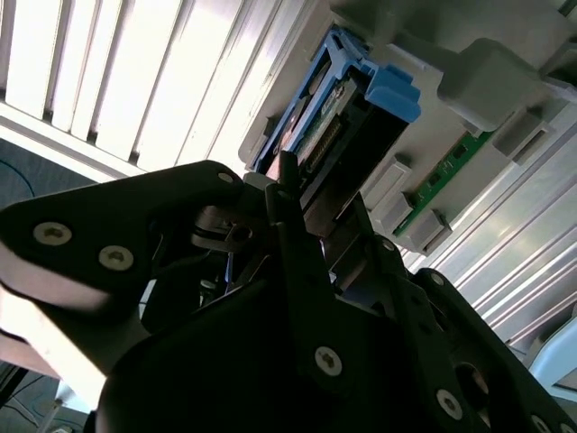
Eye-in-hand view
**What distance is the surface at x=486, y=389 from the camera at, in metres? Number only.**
0.094

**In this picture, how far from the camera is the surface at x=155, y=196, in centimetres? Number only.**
8.9

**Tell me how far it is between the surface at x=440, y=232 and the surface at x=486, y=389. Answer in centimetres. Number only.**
24.5

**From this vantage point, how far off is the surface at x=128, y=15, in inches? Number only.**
10.5

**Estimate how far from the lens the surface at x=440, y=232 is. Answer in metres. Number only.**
0.322

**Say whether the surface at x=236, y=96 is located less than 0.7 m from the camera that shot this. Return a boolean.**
True

